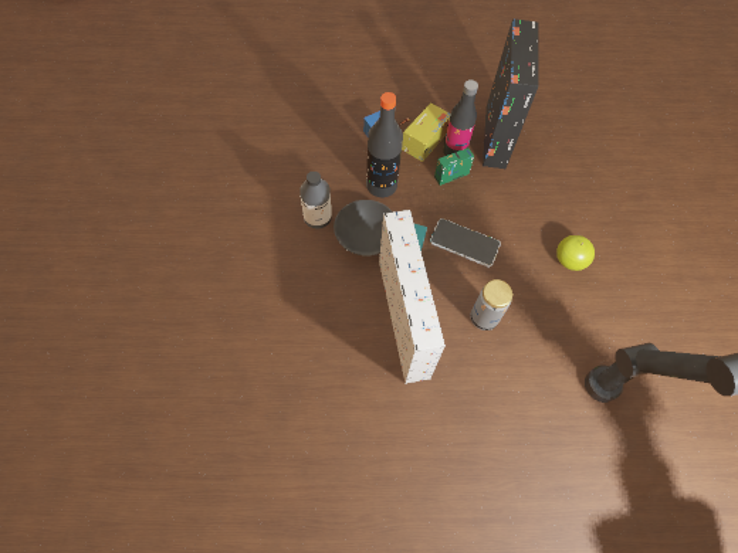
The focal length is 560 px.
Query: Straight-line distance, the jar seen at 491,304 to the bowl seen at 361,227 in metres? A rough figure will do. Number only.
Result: 0.4
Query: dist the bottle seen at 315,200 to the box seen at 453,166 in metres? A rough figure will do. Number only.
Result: 0.3
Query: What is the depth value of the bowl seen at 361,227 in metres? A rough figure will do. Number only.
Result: 1.3
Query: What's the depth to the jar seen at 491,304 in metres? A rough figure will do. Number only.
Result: 1.1
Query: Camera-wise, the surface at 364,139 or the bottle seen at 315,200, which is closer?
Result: bottle seen at 315,200
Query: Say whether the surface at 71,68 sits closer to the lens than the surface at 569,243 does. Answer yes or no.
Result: no
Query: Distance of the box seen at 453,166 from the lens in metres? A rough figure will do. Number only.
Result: 1.3
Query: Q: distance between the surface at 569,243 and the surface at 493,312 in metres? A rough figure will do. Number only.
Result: 0.3
